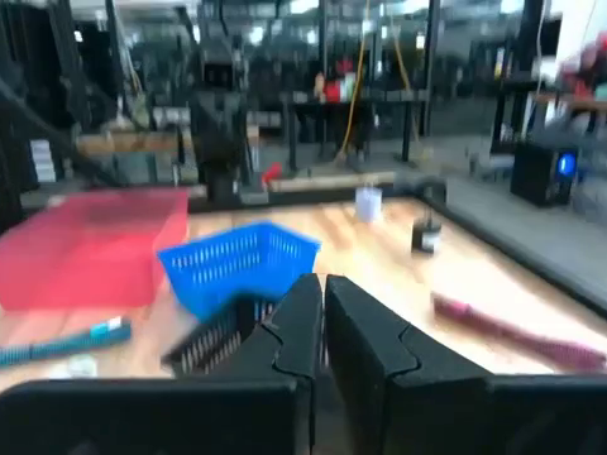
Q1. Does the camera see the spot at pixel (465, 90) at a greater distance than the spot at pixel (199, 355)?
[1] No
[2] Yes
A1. [2]

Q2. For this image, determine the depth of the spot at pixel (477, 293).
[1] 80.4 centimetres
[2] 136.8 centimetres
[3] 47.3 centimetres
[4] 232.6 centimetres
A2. [3]

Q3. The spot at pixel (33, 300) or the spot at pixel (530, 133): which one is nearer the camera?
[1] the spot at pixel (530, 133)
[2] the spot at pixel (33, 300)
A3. [2]

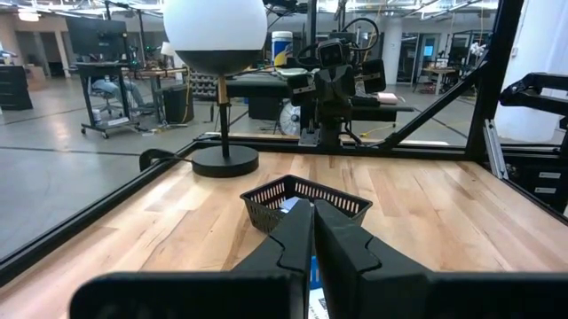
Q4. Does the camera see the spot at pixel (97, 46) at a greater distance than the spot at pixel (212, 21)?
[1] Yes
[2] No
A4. [1]

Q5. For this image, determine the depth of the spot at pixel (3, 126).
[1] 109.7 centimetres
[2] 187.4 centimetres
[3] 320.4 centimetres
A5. [3]

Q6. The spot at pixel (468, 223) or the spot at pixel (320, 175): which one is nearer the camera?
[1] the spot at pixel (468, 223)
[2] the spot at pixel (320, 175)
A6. [1]

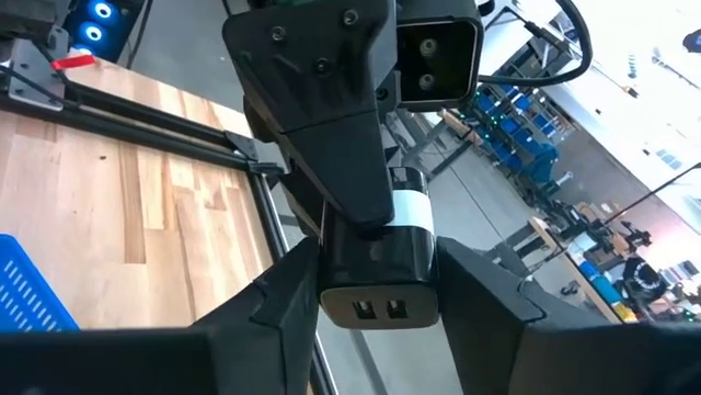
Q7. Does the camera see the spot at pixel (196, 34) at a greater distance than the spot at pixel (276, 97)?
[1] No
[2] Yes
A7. [2]

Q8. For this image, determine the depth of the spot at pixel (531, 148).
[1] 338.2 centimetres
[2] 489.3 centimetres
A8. [2]

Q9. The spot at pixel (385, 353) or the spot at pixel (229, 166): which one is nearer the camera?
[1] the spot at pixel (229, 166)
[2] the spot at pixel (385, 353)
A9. [1]

